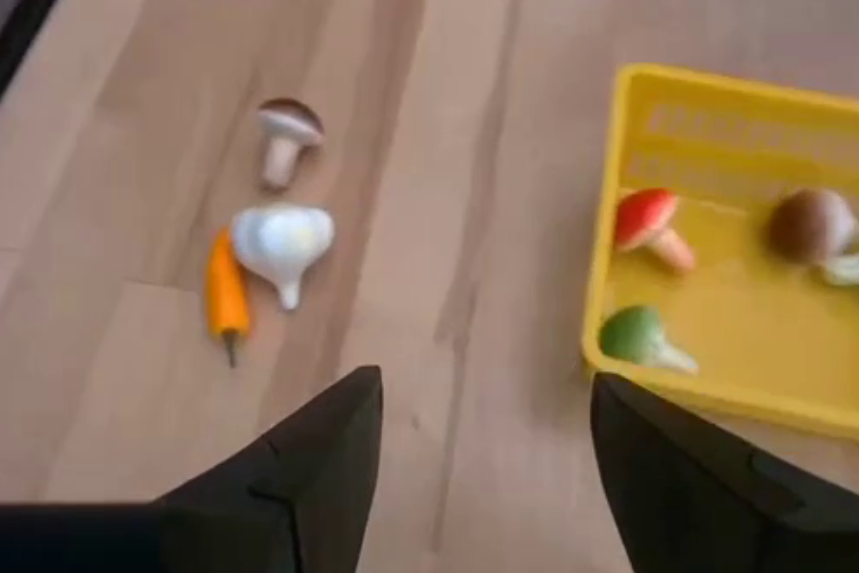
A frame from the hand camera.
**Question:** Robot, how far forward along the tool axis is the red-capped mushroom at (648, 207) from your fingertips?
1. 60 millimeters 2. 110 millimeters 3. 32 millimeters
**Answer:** 2

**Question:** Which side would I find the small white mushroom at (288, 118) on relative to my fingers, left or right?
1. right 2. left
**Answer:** 2

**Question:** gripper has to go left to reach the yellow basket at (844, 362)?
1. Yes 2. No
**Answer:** 2

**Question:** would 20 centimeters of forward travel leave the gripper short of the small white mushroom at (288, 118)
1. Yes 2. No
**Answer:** 2

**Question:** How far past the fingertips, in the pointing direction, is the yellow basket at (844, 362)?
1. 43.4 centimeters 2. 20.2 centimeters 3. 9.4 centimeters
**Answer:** 3

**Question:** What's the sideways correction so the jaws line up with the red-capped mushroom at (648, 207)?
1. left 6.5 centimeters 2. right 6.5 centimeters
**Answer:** 2

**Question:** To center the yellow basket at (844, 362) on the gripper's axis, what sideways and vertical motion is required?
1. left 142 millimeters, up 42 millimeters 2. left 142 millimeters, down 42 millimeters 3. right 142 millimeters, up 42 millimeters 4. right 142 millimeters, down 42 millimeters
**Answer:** 4

